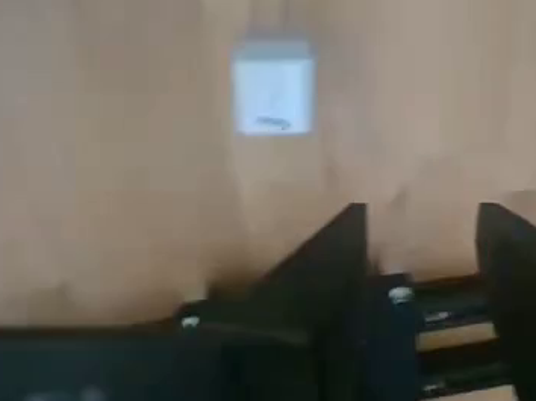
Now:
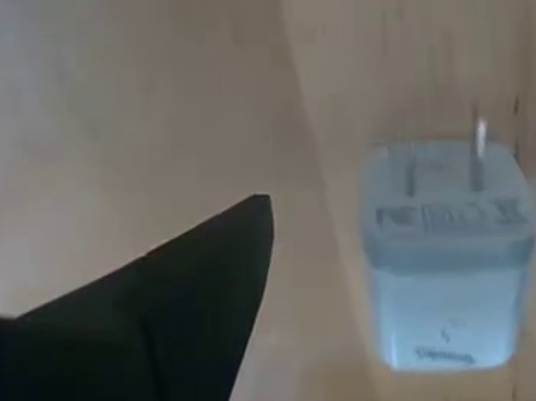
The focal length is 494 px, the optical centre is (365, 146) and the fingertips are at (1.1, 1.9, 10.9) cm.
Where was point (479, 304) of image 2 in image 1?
[287, 83]
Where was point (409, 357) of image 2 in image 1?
[254, 125]
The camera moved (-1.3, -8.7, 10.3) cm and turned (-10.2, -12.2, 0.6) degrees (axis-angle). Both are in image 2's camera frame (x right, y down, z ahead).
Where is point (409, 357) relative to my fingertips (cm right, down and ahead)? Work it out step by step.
Match in image 1: (254, 125)
Lens distortion: small
With the camera's turn undone = (254, 125) rotated by (10.2, 12.2, -0.6) degrees = (359, 37)
Parallax in y = 37 - 357 = -320 px
Pixels from centre = 37 - 146 = -109 px
Depth = (focal length × move down - pixels from centre × move ahead) / parallax = (494 × (-8.7) - (-109) × 10.3) / (-320) = (-4297.8 - (-1122.7)) / (-320) = -3175.1 / (-320) = 9.9 cm
Right of the camera = (x - centre x) × depth / focal length = (409 - 365) × 9.9 / 494 = 0.9 cm
Down from the camera = (y - centre y) × depth / focal length = (357 - 146) × 9.9 / 494 = 4.2 cm
From the fingertips = (right, down, depth) - fingertips = (0.9, 4.2, 9.9) - (1.1, 1.9, 10.9) = (-0.2, 2.3, -1.0) cm
Between the fingers? no
